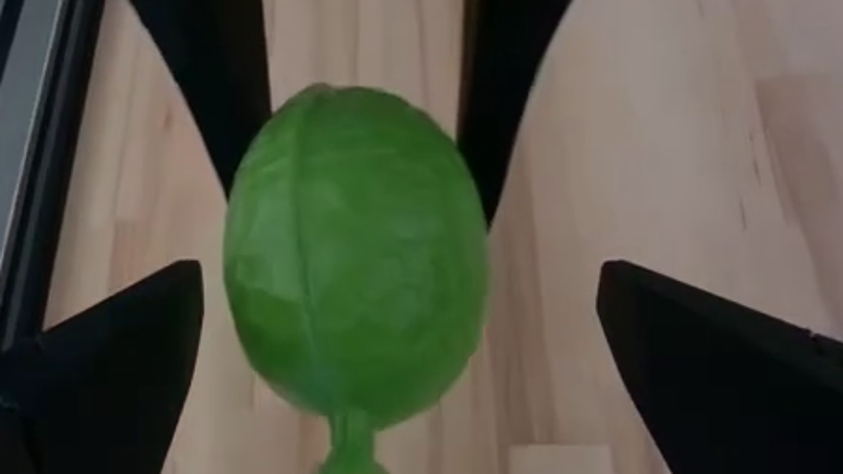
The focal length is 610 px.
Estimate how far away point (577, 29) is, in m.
0.33
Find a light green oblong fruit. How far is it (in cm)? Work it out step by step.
Pixel: (354, 231)
Opposite edges: (229, 299), (484, 299)
Size in pixels = 484 − 229 = 255 px
Actual size ≈ 4.0 cm
Distance = focal length × actual size / size in pixels = 610 × 4.0 / 255 = 9.6 cm
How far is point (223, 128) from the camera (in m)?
0.12
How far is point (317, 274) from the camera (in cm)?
8.7
